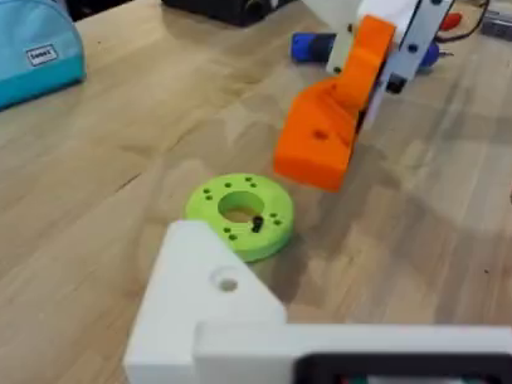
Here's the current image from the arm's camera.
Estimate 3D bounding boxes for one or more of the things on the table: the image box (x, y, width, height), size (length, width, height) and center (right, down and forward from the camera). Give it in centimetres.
1. green ring: [185, 174, 109, 88], [8.9, 7.1, 1.9], [-0.8, 2.0, 38.5] cm

